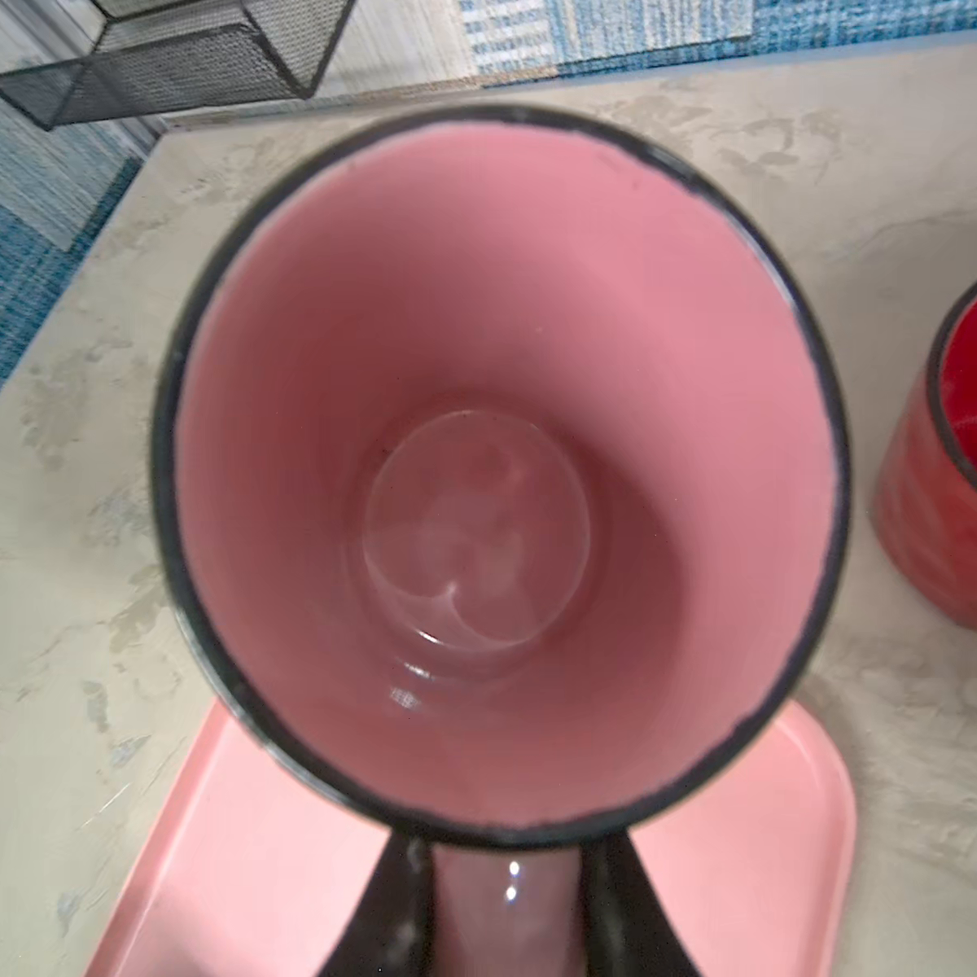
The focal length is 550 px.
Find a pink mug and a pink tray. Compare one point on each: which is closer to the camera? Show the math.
Pink mug: at (466, 246), depth ≈ 8.2 cm
Pink tray: at (249, 877), depth ≈ 24.8 cm
Comparison: 8.2 < 24.8
Answer: pink mug
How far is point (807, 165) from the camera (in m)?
0.280
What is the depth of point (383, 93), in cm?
46.1
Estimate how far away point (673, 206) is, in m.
0.067
